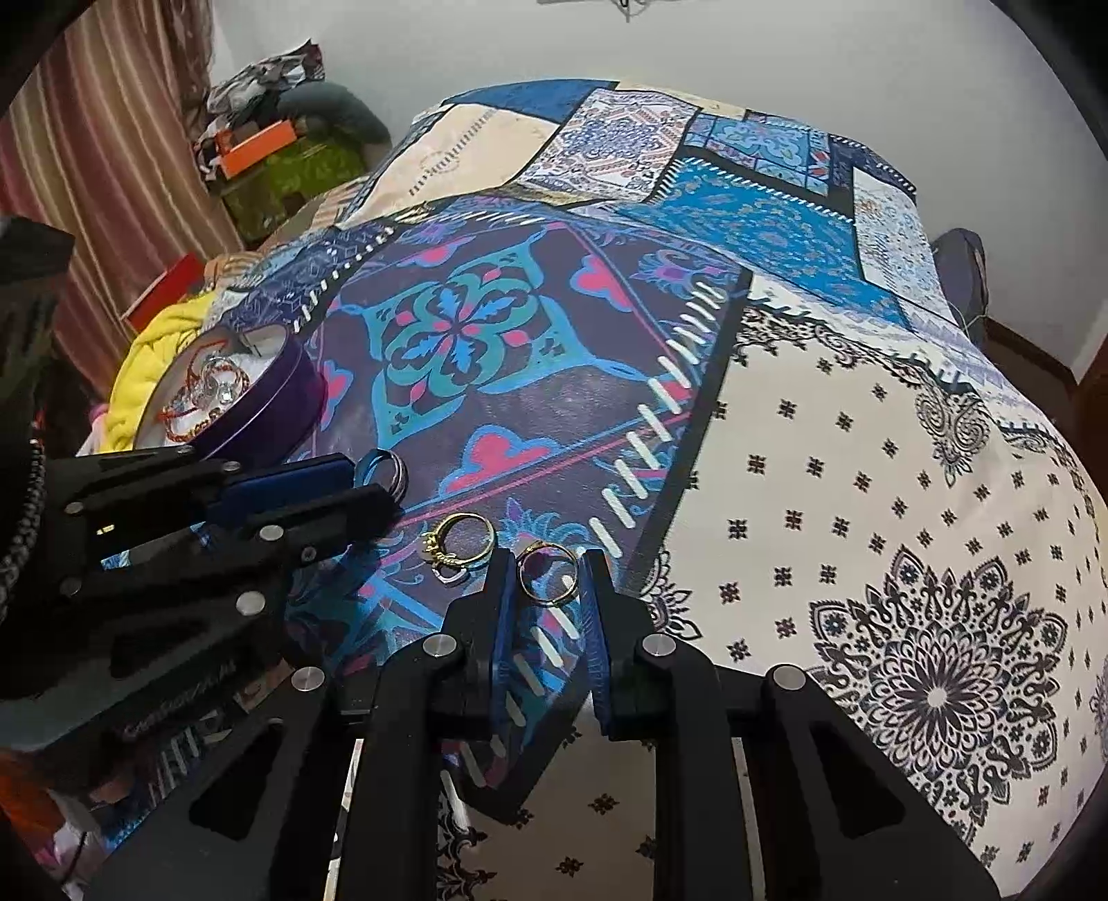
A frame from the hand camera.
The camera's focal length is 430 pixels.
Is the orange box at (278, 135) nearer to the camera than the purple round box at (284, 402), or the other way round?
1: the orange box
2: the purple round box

2

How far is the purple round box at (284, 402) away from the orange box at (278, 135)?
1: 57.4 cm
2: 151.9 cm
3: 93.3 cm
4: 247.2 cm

2

